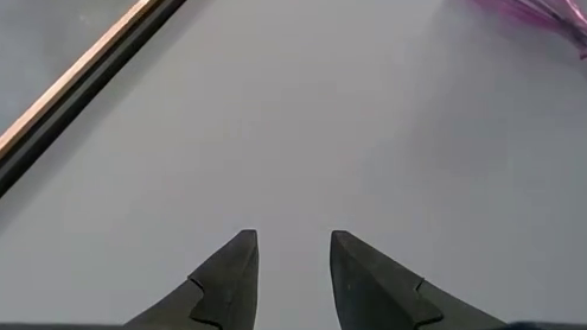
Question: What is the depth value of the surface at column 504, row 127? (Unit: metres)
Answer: 0.374

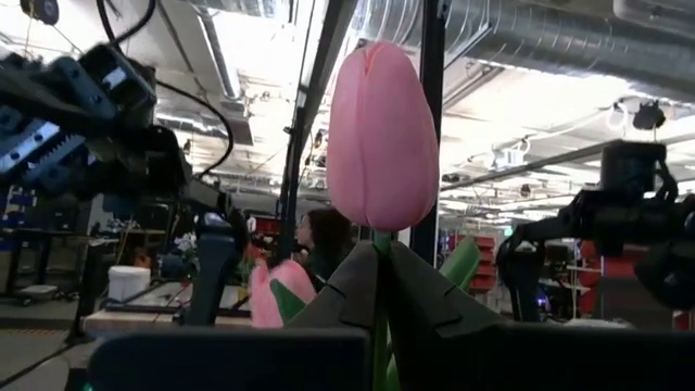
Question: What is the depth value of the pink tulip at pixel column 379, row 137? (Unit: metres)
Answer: 0.089

